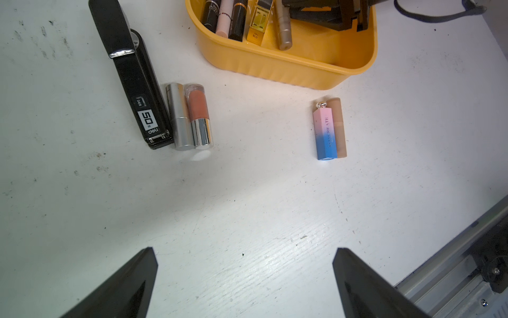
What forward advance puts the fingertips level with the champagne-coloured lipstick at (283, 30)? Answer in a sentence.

It's 24.5 centimeters.

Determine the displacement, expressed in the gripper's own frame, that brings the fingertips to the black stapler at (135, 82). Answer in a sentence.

Measured from the fingertips in the tool frame, the black stapler at (135, 82) lies 11.9 centimeters to the left, 6.9 centimeters up and 13.4 centimeters forward.

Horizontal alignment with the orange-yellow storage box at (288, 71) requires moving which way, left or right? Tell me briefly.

Right!

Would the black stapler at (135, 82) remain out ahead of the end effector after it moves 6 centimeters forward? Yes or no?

Yes

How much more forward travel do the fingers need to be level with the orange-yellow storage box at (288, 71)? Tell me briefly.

Looks like 19.4 centimeters.

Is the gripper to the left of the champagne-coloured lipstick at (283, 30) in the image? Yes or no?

Yes

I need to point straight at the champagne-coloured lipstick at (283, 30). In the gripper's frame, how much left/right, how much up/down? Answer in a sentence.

The gripper should go 4.7 centimeters to the right and 12.4 centimeters up.

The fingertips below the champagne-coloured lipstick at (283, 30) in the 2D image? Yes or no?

Yes.

